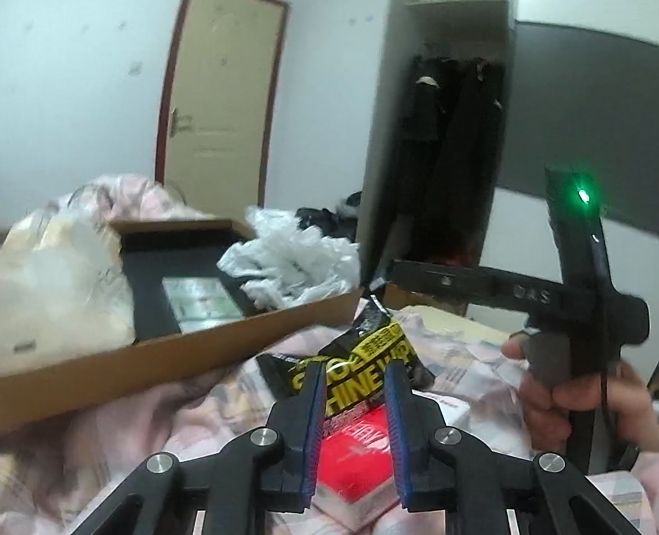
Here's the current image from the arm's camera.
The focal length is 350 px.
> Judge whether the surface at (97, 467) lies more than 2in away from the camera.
yes
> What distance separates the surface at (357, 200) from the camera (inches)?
Somewhere near 63in.
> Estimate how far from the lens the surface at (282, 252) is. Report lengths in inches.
Approximately 12in.
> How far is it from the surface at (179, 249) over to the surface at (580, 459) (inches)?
Straight line: 17in.
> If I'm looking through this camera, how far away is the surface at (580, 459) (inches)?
Close to 6in.
